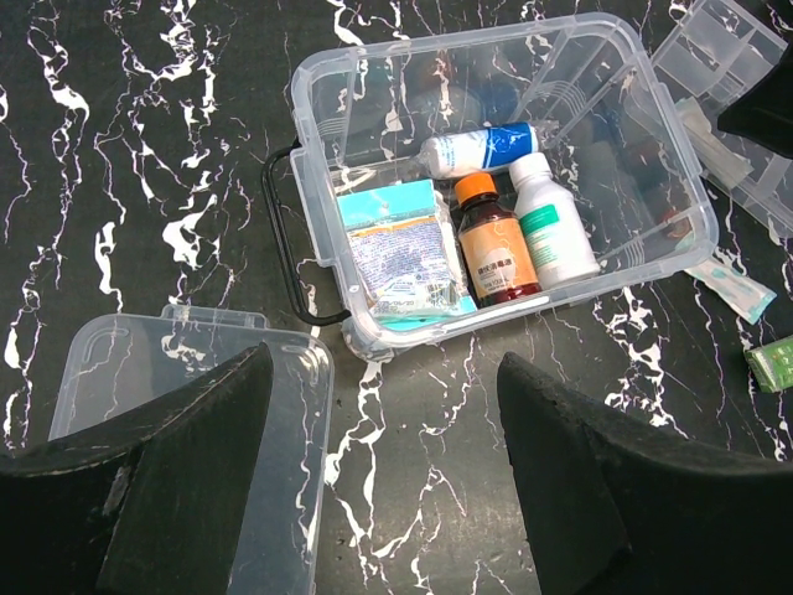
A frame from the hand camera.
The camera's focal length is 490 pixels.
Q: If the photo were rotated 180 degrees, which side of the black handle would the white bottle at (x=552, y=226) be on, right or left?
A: left
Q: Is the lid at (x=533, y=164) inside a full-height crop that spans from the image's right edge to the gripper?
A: yes
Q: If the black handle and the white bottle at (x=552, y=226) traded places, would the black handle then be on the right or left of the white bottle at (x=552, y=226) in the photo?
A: right
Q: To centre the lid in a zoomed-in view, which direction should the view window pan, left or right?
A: right
